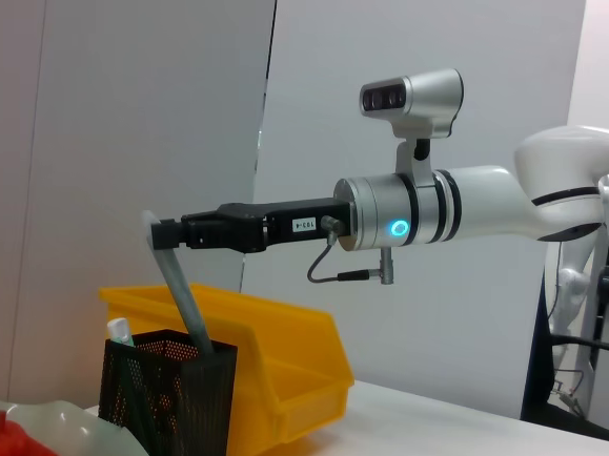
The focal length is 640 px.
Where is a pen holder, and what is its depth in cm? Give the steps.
Position in the image: (163, 391)
Edges: (99, 411), (229, 425)
Size in pixels = √((229 − 99)² + (425 − 411)²) = 131 px
Actual size ≈ 9.5 cm
Depth = focal length × actual size ÷ size in pixels = 640 × 9.5 ÷ 131 = 46.4 cm
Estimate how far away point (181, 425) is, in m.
0.438
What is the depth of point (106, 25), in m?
0.622
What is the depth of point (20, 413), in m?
0.462
